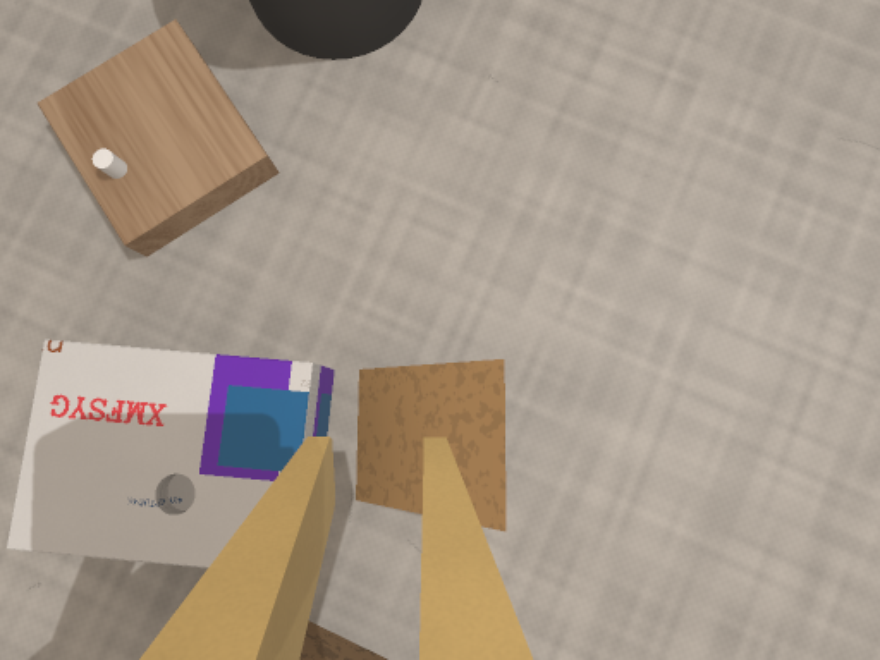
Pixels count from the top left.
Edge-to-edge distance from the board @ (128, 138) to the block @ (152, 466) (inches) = 1.3
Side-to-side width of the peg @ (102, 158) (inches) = 0.3
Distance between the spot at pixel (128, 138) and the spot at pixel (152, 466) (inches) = 4.3
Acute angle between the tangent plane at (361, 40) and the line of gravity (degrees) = 0
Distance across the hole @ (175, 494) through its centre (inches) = 0.4
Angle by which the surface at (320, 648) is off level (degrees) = 90
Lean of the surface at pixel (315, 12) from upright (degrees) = 0
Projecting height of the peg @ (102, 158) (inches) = 0.3
